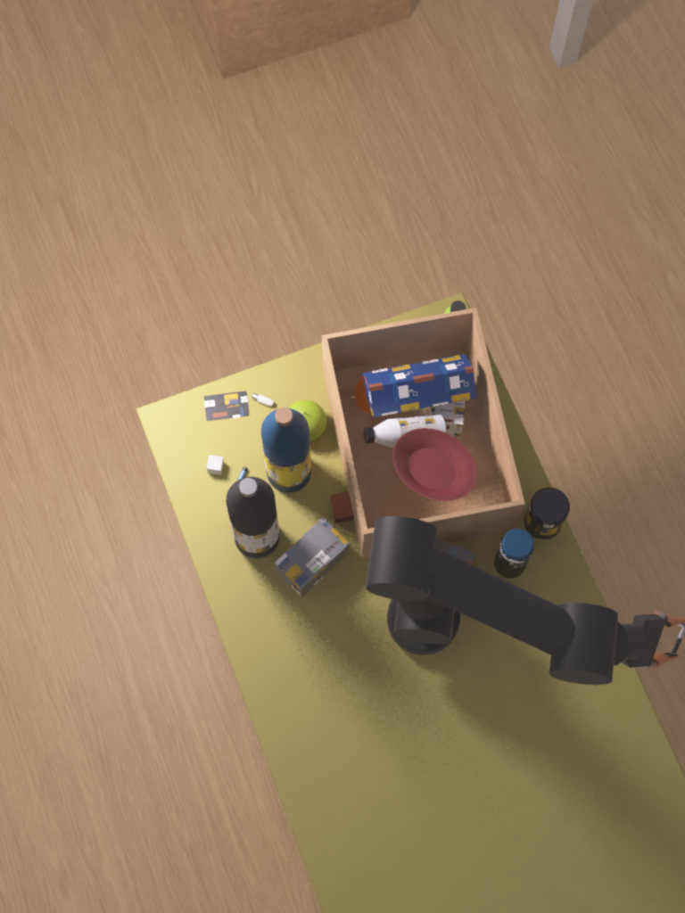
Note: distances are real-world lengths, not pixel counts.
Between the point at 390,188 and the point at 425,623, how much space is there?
68.75 inches

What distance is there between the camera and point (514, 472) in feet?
9.057

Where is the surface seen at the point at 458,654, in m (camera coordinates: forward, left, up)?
(2.821, -0.218, -0.372)

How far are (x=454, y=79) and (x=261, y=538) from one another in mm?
1933

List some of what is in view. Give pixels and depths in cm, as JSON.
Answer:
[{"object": "box", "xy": [419, 385], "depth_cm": 283.3}, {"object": "block", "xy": [215, 464], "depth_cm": 291.4}]

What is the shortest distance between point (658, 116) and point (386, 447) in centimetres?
171.8

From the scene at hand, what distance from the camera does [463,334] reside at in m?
2.961

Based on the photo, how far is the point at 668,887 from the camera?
2.683 meters

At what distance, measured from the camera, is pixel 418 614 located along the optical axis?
2639mm

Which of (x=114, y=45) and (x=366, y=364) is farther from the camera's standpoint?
(x=114, y=45)

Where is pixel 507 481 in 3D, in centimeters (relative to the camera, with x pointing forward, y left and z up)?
(282.6, -31.1, -4.8)

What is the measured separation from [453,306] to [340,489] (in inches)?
16.48

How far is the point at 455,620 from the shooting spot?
2.807m

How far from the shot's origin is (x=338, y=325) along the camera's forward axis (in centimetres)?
395.3

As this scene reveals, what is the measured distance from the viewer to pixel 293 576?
9.195 ft

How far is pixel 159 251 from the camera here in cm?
402.3

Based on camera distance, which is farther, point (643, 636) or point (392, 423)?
point (392, 423)
